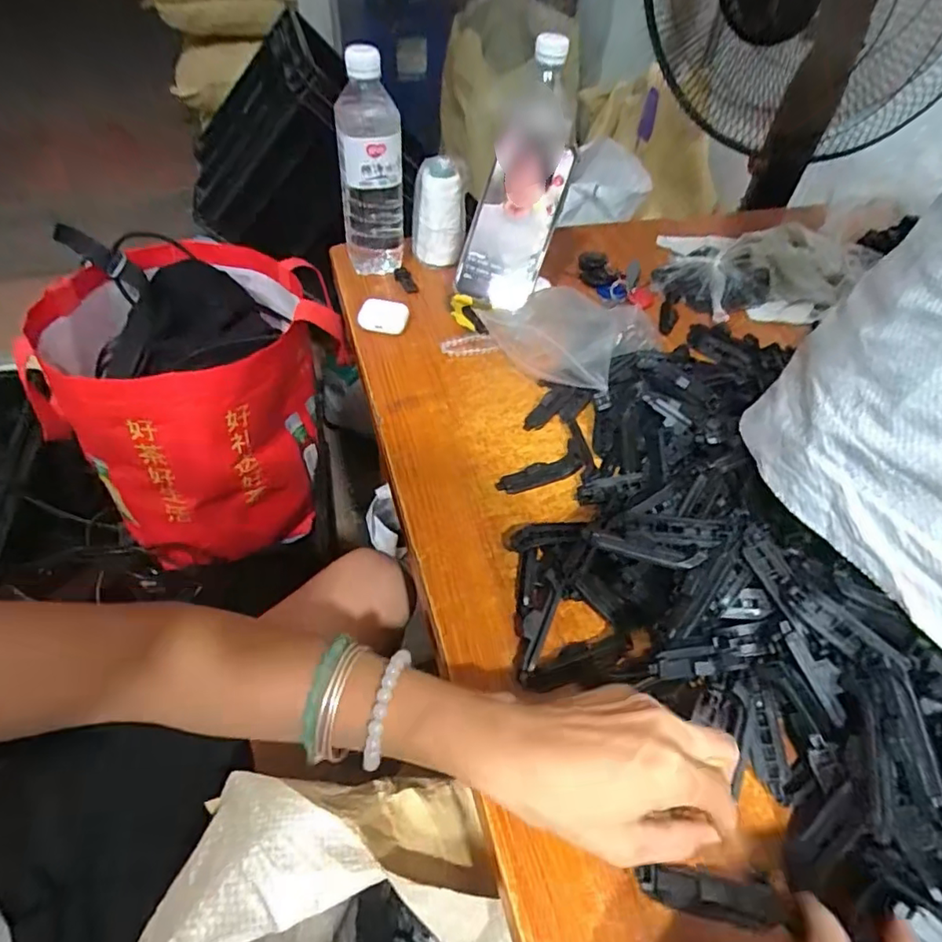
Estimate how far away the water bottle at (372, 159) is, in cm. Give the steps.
Endpoints: (360, 43), (381, 276)
Real size ≈ 24.2 cm
Apparent size = √((381 − 360)² + (276 − 43)²) = 234 px
Focal length ≈ 570 px
Depth = focal length × real size ÷ apparent size = 570 × 24.2 ÷ 234 = 58.9 cm
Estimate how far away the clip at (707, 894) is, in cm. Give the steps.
Endpoints: (638, 884), (794, 909)
Real size ≈ 8.0 cm
Apparent size = √((794 − 638)² + (909 − 884)²) = 158 px
Depth = focal length × real size ÷ apparent size = 570 × 8.0 ÷ 158 = 28.9 cm
